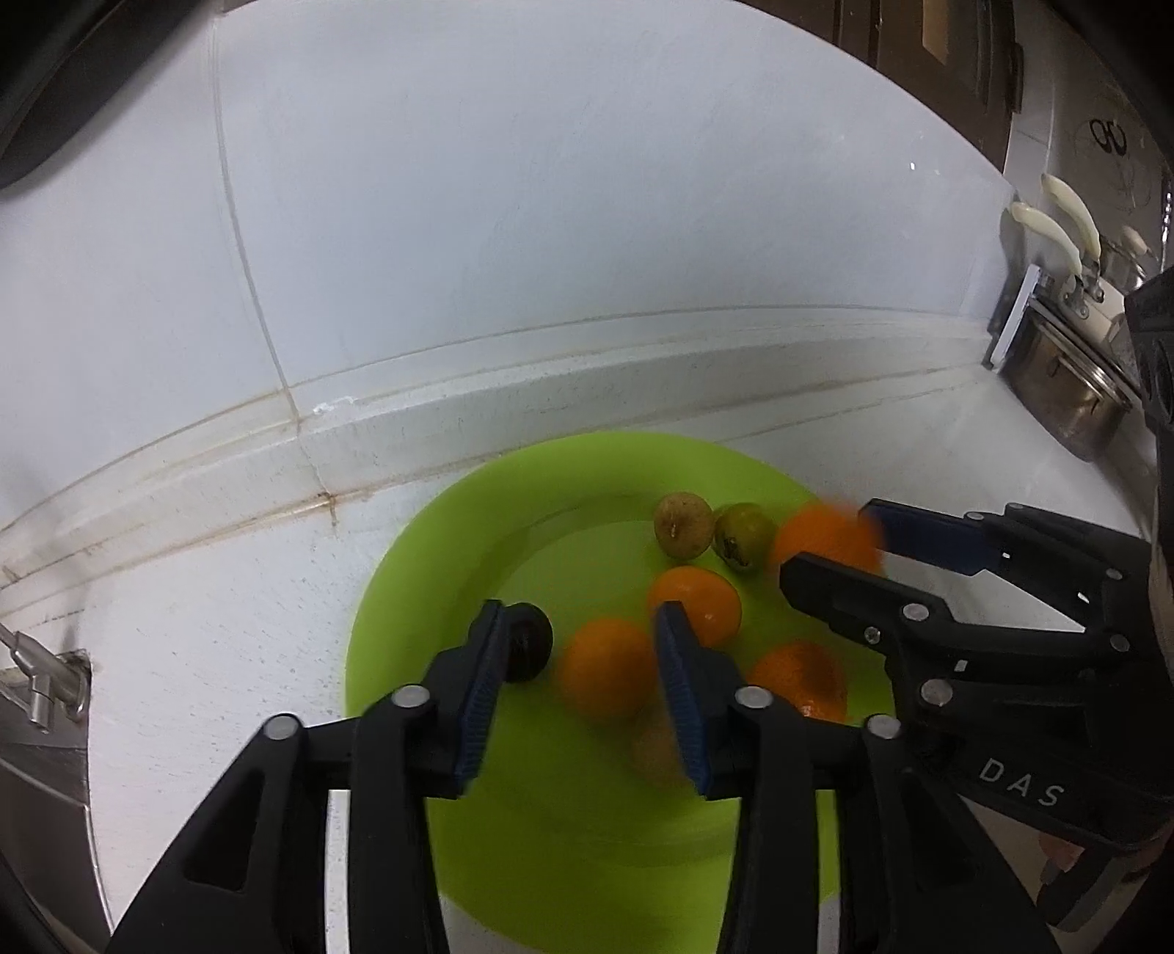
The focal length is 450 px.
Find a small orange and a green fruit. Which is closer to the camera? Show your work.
Small orange: pixel (711, 601), depth ≈ 14.6 cm
Green fruit: pixel (743, 531), depth ≈ 17.2 cm
Compare the depths: 14.6 < 17.2
Answer: small orange
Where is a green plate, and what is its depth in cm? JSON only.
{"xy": [560, 849], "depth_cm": 10.7}
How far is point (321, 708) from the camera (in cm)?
14.0
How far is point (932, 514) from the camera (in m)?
0.120
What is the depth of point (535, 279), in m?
0.188
